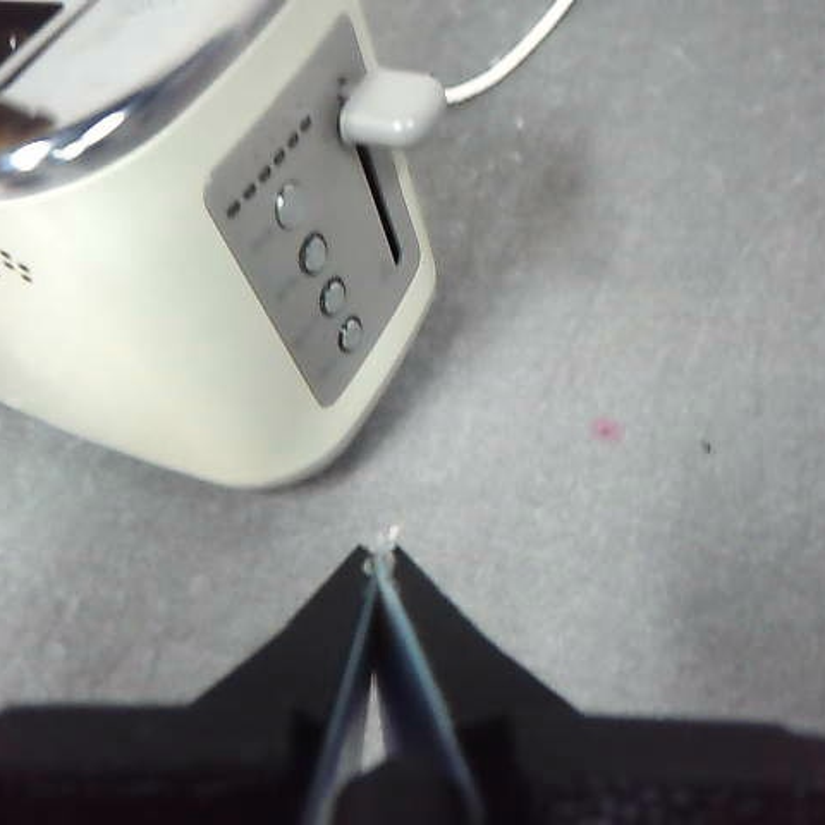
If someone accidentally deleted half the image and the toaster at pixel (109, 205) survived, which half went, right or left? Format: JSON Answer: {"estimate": "right"}
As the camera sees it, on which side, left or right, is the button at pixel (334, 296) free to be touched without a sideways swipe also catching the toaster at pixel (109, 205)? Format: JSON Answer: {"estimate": "right"}
